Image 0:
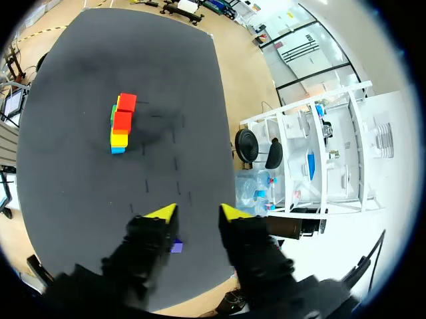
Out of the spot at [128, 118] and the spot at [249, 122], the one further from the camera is the spot at [249, 122].
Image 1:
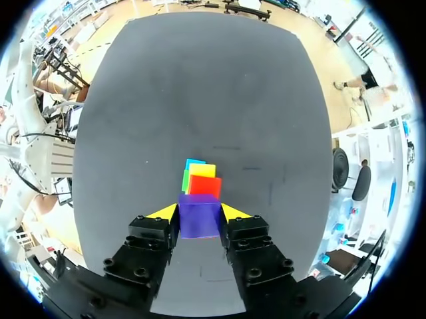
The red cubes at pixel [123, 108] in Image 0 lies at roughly 19.0 centimetres from the camera.
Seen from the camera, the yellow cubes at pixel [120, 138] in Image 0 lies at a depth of 20.8 centimetres.
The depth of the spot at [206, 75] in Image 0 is 46.9 centimetres.
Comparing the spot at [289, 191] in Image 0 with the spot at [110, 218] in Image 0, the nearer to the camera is the spot at [110, 218] in Image 0.
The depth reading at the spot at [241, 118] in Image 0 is 178.3 centimetres.
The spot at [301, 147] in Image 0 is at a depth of 137.5 centimetres.
